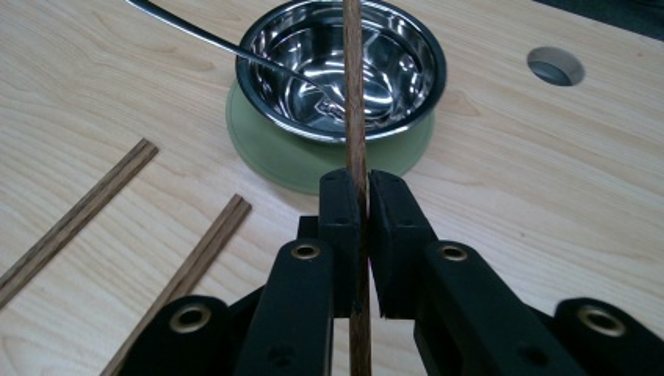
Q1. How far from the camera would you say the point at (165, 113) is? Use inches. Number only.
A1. 10.3

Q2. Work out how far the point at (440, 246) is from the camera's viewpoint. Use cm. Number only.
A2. 7.3

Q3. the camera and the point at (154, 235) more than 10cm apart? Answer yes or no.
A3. yes

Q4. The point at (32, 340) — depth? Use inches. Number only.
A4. 7.3

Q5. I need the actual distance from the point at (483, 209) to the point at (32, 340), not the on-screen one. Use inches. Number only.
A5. 11.0

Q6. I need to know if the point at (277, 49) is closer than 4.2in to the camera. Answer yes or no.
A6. no

